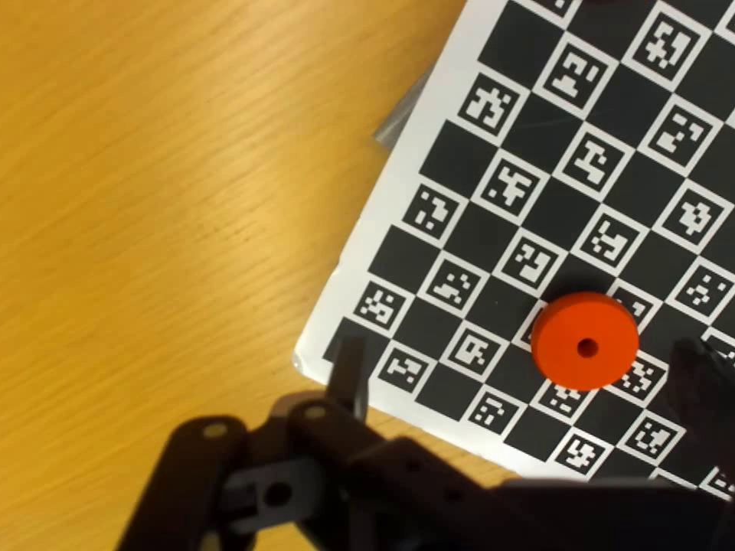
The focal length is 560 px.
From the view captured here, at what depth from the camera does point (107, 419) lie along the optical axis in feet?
0.893

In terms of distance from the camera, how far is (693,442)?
21.2cm

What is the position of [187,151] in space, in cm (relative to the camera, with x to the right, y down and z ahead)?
(-6.9, -4.8, 22.5)

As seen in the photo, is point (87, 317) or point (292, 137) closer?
point (292, 137)

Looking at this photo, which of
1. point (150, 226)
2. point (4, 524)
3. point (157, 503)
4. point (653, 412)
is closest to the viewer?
point (157, 503)

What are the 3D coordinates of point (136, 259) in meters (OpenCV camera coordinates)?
(-0.096, -0.007, 0.244)

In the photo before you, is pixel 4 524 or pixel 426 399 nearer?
pixel 426 399

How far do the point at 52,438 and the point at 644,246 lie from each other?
10.92 inches

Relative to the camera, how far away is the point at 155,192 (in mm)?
233

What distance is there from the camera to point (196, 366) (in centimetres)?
25.4

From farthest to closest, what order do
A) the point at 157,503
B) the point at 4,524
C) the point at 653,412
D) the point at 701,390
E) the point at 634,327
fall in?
1. the point at 4,524
2. the point at 653,412
3. the point at 634,327
4. the point at 701,390
5. the point at 157,503

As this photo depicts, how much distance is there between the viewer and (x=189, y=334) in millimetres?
250

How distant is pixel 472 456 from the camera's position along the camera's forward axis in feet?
0.798

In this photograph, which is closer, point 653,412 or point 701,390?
point 701,390

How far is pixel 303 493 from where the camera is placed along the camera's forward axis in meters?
0.116

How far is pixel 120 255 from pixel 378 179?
0.396ft

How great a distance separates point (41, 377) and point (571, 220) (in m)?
0.244

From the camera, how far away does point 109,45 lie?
0.718 ft

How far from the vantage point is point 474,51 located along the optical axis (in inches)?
6.92

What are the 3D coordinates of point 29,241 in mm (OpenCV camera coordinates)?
(-142, -14, 251)

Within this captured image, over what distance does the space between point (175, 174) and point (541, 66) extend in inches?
5.66

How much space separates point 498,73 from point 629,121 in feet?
0.149

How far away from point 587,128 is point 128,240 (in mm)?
185
